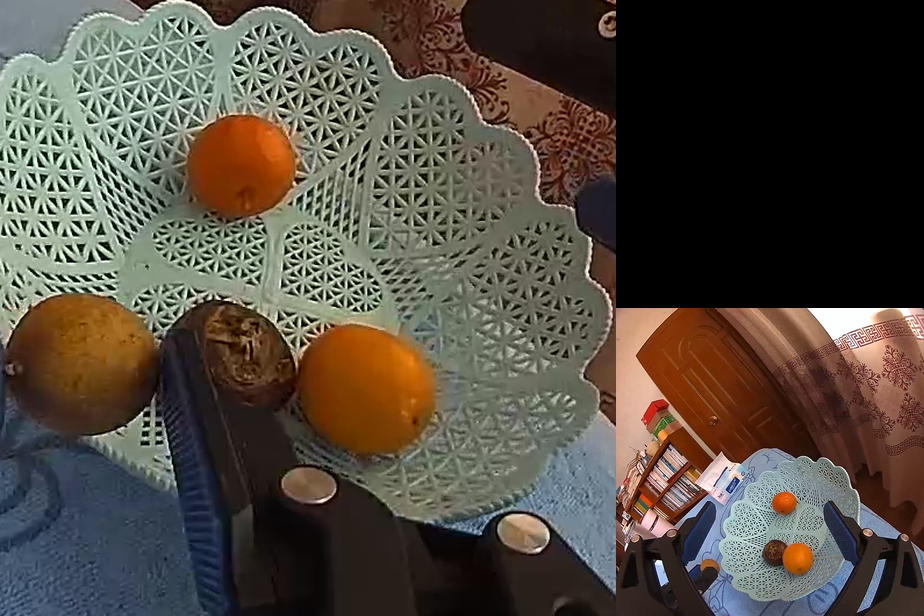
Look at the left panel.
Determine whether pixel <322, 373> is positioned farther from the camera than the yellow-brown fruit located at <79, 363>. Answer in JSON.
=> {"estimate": true}
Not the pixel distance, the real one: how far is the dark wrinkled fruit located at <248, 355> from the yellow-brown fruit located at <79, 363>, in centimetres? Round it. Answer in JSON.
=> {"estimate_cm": 10}
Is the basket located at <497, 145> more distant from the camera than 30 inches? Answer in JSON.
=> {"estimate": false}
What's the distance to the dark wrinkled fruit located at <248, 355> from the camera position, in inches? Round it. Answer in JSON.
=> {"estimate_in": 8}
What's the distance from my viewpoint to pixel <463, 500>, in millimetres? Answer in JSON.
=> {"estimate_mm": 178}
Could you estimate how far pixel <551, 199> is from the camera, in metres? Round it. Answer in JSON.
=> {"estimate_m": 0.71}
